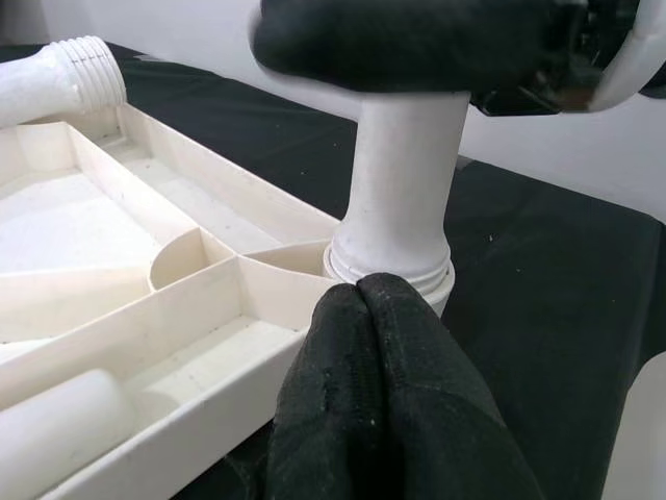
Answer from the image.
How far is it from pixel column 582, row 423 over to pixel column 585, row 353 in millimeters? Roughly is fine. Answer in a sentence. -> The straight-line distance between pixel column 582, row 423 and pixel column 585, row 353 is 41 mm.
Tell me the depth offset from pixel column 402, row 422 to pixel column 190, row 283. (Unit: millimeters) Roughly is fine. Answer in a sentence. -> The additional distance from the camera to pixel column 190, row 283, beyond pixel column 402, row 422, is 91 mm.
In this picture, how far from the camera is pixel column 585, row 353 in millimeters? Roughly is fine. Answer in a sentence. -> The range from the camera to pixel column 585, row 353 is 187 mm.
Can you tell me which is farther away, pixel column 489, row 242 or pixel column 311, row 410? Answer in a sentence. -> Between pixel column 311, row 410 and pixel column 489, row 242, the one that lies farther from the camera is pixel column 489, row 242.
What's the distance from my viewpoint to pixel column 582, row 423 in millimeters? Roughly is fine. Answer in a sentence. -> The camera is separated from pixel column 582, row 423 by 156 mm.
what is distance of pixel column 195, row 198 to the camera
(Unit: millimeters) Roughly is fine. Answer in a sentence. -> The camera is separated from pixel column 195, row 198 by 258 mm.
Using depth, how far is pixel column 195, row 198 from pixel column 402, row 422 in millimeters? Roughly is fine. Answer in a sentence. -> From pixel column 195, row 198 to pixel column 402, row 422 it is 231 mm.
